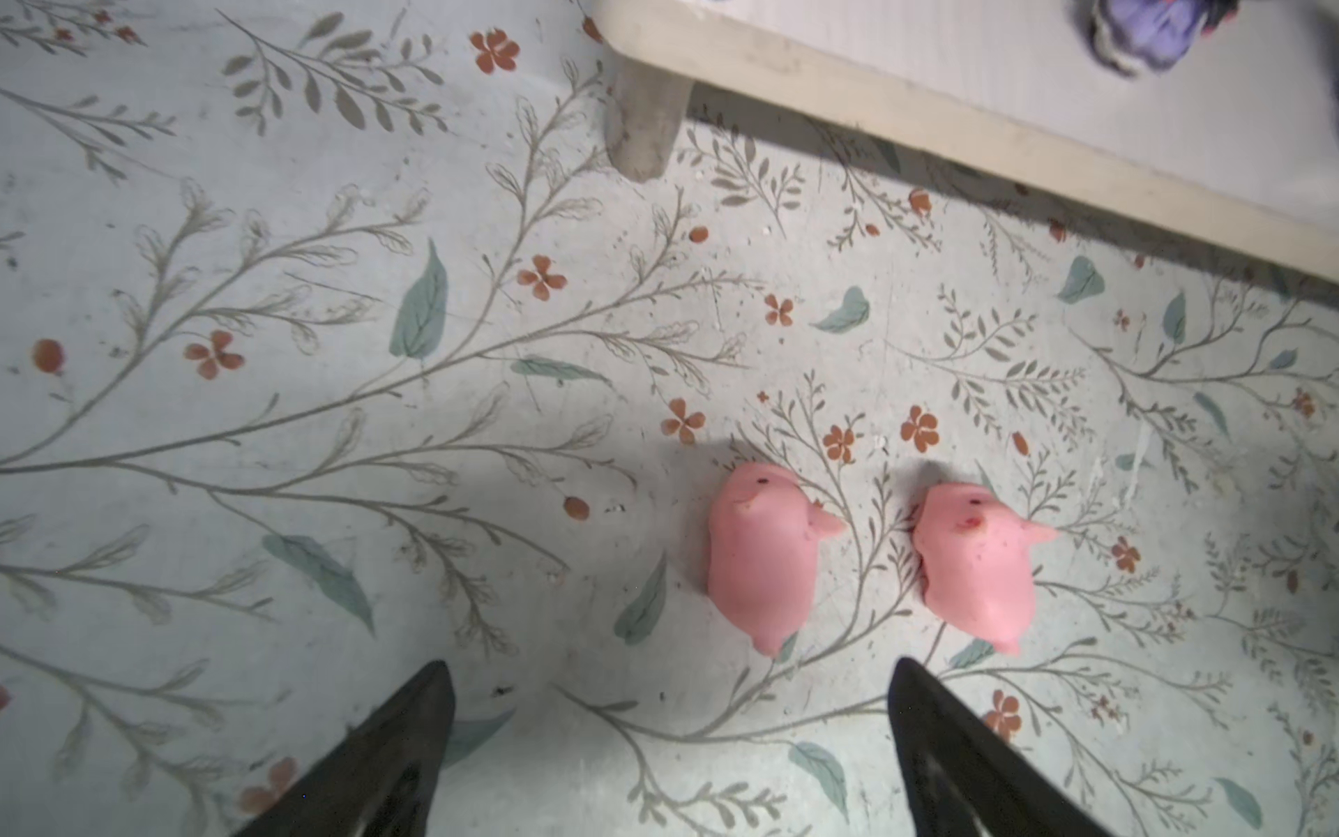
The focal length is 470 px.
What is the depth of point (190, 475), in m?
0.117
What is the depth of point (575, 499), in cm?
14.0
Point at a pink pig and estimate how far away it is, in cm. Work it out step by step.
Location: (769, 527)
Opposite edges: (710, 534), (815, 578)
Size in pixels = sqrt((815 - 710)^2 + (578 - 534)^2) = 114 px
Actual size ≈ 3.1 cm
Distance = focal length * actual size / size in pixels = 470 * 3.1 / 114 = 12.8 cm
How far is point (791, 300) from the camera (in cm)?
17.3
